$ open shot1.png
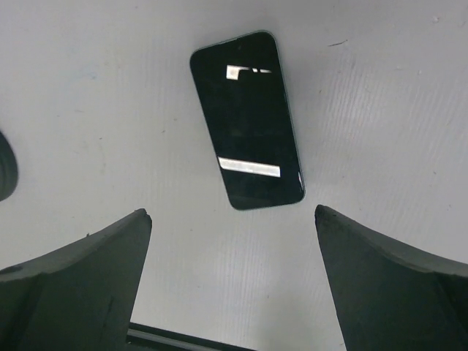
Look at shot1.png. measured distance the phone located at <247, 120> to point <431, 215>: 18 centimeters.
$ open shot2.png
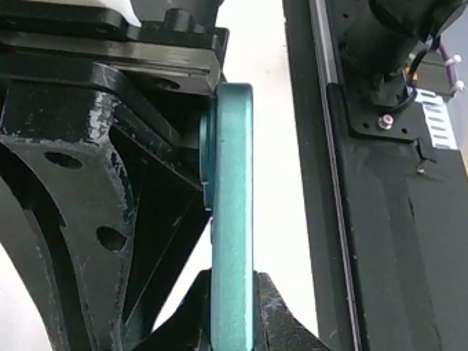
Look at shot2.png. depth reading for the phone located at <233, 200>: 11 centimeters.
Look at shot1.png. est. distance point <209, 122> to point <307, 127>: 8 centimeters.
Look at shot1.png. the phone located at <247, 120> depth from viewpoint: 23 centimeters.
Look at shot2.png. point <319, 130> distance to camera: 49 centimeters.
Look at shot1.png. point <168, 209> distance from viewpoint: 29 centimeters.
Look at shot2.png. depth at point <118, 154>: 13 centimeters.
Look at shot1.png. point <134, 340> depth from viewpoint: 38 centimeters.
